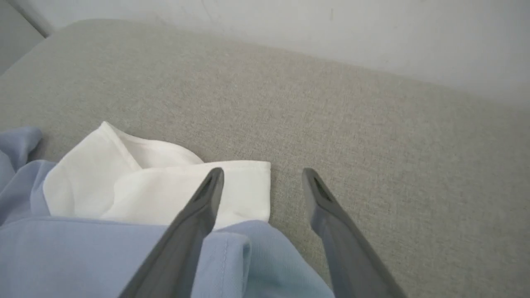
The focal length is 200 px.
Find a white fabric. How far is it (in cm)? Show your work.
Position in the image: (165, 181)
Edge pixels: (55, 166), (270, 187)
Apparent span = √((270 − 55)² + (187 − 166)²) = 216 px
Physical span ≈ 18.3 cm
Depth = focal length × physical span ÷ apparent span = 200 × 18.3 ÷ 216 = 16.9 cm
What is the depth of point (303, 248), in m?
0.16
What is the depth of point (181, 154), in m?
0.19
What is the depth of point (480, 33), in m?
0.29
